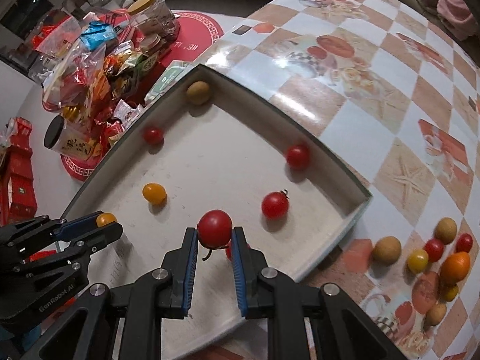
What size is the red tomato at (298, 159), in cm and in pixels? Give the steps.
True size ≈ 2.0 cm
Edges: (298, 144), (298, 169)
Apparent size = 169 − 144 = 25 px
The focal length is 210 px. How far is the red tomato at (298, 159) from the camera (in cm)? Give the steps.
Distance from the camera = focal length × true size ÷ apparent size = 210 × 2.0 ÷ 25 = 16.8 cm
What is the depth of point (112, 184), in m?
0.235
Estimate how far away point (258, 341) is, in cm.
14.4
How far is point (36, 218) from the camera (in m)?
0.152
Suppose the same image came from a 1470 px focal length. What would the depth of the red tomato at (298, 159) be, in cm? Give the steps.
Distance from the camera = focal length × true size ÷ apparent size = 1470 × 2.0 ÷ 25 = 117.6 cm
